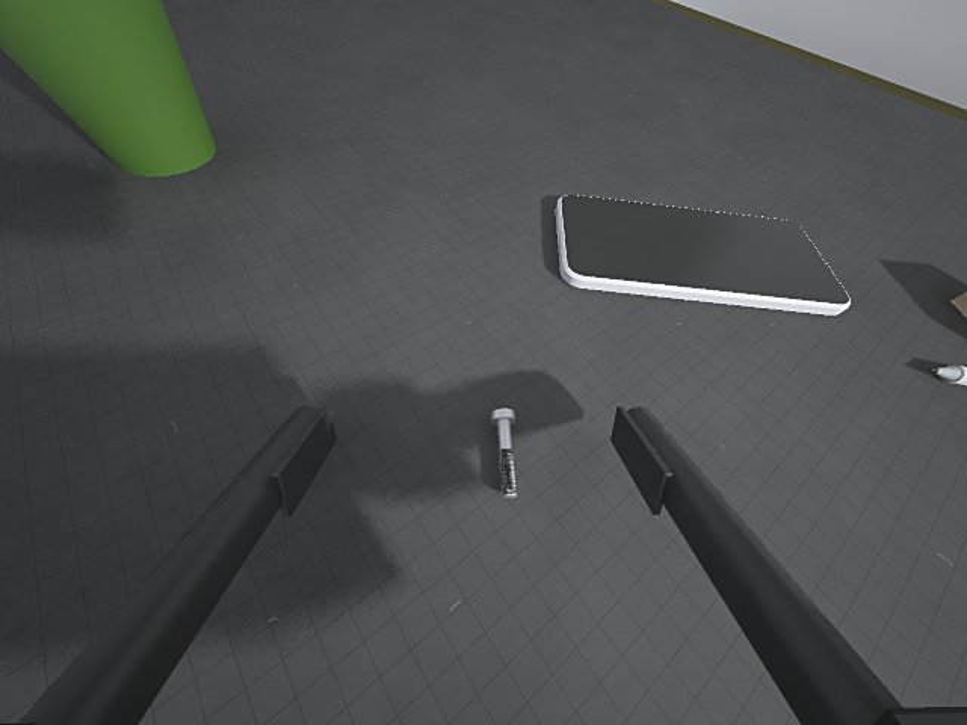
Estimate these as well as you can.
Prompt: Would the tool's pointing direction hit within 3 centimeters of point (470, 342)?
Options: No | Yes
Response: Yes

Prompt: Should the gripper go up or down in the onboard camera view so it's aimed squarely at the bolt at (505, 449)?
Options: down | up
Response: down

Prompt: State the lateral offset of the cup at (114, 77) with respect to the gripper tips.
Options: right: 17.1 centimeters | left: 17.1 centimeters
Response: left: 17.1 centimeters

Prompt: In the wrist cam, what up/down offset separates the end effector's pointing axis from the phone at (694, 256)?
Options: up: 4.6 centimeters | down: 4.6 centimeters
Response: up: 4.6 centimeters

Prompt: Say how far the tool tip is from point (934, 266).
Options: 32.4 centimeters | 50.4 centimeters | 78.3 centimeters
Response: 32.4 centimeters

